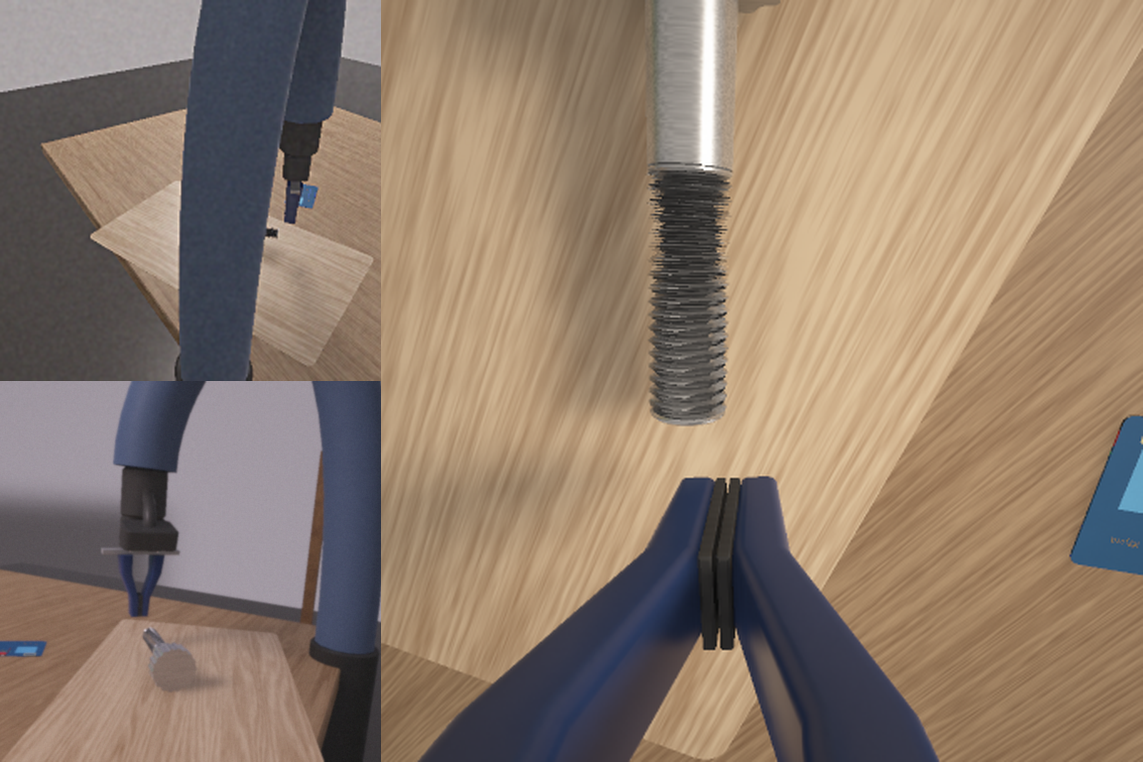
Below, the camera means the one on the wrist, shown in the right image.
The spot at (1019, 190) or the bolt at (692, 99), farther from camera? spot at (1019, 190)
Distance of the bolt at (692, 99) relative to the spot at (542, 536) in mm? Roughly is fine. 143
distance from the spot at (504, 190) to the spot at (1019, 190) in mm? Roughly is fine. 143
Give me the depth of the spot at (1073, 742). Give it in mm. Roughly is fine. 186
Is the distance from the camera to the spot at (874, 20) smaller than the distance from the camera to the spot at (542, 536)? Yes
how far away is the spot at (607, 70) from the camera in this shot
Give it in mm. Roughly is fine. 125
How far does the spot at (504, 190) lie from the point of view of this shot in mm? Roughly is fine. 134
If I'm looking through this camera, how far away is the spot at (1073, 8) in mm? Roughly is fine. 118
